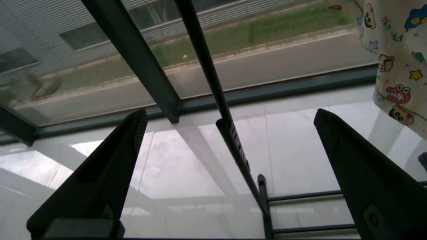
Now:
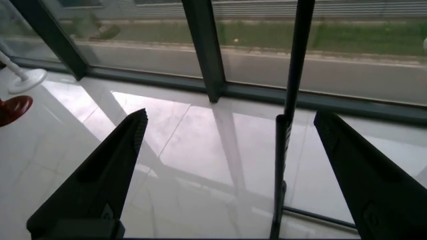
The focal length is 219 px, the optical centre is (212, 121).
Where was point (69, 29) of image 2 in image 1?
[4, 96]
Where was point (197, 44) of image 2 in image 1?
[138, 72]
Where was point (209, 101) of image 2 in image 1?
[171, 123]
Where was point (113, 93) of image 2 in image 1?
[72, 145]
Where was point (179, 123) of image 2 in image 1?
[149, 153]
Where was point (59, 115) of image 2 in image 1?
[21, 187]
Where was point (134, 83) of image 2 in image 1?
[93, 128]
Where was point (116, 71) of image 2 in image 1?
[71, 122]
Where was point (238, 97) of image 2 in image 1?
[199, 109]
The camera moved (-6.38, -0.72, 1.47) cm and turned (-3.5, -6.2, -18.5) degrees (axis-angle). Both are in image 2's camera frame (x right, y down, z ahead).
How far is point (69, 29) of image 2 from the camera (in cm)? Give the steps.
In image 1: (4, 96)
Lens distortion: small
With the camera's turn undone = (4, 96) rotated by (3.5, 6.2, 18.5) degrees = (61, 28)
Parallax in x = 61 - 69 = -8 px, too small to triangulate
Depth ≈ 180.5 cm
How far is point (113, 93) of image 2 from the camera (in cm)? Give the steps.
In image 1: (72, 145)
Lens distortion: small
With the camera's turn undone = (72, 145) rotated by (3.5, 6.2, 18.5) degrees = (105, 91)
Parallax in x = 105 - 113 = -8 px, too small to triangulate
Depth ≈ 184.3 cm
